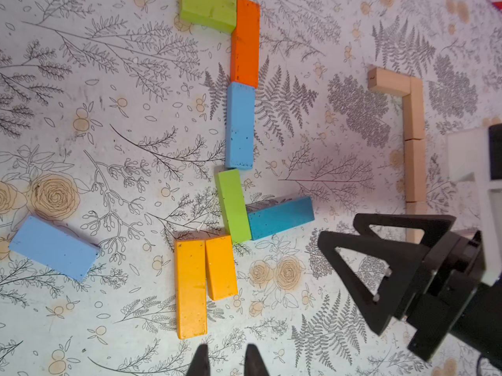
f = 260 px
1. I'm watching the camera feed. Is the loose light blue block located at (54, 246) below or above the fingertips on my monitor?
In the image, the loose light blue block located at (54, 246) is above the fingertips.
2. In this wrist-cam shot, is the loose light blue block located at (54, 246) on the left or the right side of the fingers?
The lateral correction needed for the loose light blue block located at (54, 246) is to the left.
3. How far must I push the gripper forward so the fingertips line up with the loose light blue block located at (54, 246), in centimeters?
In the gripper's forward direction, the gap from the tips to the loose light blue block located at (54, 246) measures 11.5 cm.
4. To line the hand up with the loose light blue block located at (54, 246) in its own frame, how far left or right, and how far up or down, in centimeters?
The in-plane displacement from the gripper axis to the loose light blue block located at (54, 246) amounts to 14.3 cm to the left and 3.7 cm down.
